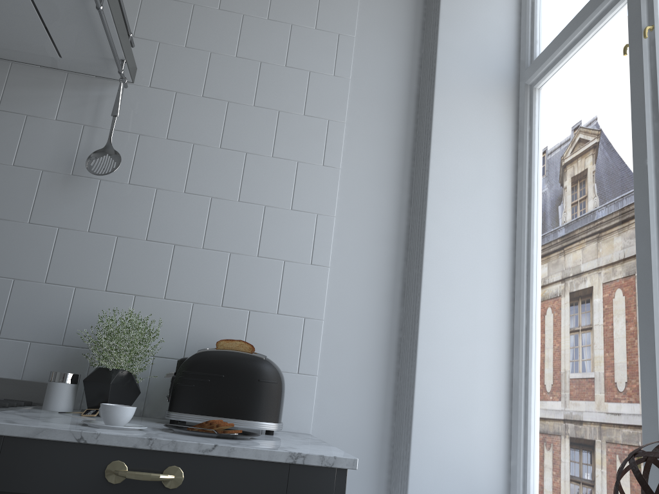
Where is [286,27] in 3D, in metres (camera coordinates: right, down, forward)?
(-0.15, -0.76, 1.97)

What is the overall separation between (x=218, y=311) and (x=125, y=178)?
50cm

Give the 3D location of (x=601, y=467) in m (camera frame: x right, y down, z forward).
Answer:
(0.62, 0.51, 1.31)

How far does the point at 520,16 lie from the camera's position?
2.04 meters

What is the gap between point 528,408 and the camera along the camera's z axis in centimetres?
163

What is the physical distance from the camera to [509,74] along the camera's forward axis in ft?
6.46

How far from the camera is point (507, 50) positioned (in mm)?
1994

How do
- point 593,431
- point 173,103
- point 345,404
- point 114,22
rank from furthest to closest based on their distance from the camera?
point 173,103
point 345,404
point 114,22
point 593,431

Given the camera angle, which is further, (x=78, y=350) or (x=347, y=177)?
(x=347, y=177)

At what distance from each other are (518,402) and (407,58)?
3.95ft

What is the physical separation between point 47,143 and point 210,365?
0.88 m

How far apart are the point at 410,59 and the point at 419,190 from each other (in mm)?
513

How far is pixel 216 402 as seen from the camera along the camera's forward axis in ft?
4.62

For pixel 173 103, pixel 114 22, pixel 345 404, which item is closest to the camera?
pixel 114 22

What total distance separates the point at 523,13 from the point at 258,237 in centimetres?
124

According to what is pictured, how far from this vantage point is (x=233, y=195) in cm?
179

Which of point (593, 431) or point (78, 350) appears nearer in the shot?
point (593, 431)

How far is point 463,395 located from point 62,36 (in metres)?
1.54

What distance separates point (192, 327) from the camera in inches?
65.6

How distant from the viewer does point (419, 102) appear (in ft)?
6.48

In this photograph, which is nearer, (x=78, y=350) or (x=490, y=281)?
(x=78, y=350)

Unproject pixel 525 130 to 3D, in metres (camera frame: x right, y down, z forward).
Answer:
(0.64, -0.38, 1.88)

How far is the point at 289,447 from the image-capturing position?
1.13 metres
